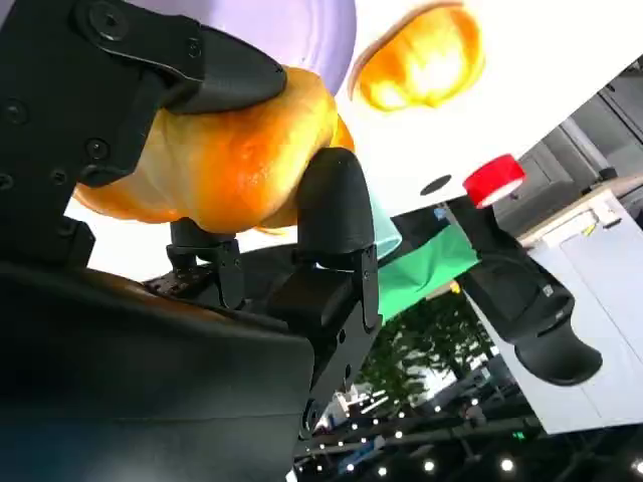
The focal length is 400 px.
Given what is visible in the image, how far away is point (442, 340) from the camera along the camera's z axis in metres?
4.21

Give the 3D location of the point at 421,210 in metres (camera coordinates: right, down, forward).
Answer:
(0.262, -0.090, 1.039)

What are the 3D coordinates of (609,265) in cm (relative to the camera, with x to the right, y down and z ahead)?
(136.1, 10.0, 184.6)

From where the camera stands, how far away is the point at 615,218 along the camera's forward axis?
176.3 centimetres

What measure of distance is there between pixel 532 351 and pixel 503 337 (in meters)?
0.11

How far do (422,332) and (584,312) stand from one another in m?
2.40

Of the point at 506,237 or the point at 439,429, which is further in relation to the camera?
the point at 439,429

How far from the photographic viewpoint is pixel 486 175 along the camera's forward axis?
0.63m

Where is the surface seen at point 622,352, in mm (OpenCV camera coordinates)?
(1412, 512, 1831)

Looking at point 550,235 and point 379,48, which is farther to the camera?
point 550,235

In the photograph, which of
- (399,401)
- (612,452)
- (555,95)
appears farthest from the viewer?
(399,401)

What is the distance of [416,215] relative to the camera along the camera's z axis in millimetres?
1029

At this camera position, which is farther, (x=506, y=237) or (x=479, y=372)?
(x=479, y=372)

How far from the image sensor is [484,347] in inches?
166.59

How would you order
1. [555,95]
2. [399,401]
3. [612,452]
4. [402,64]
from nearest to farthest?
[402,64], [555,95], [612,452], [399,401]

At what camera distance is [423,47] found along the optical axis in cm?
25.9

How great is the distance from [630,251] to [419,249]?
1.40 m

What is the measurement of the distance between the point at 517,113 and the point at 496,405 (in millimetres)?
4574

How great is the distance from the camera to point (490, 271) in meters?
1.34

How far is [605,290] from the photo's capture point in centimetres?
185.6

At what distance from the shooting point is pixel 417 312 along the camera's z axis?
4.27 m

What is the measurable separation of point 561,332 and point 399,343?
3.04 metres

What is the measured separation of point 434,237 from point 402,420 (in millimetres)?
4027
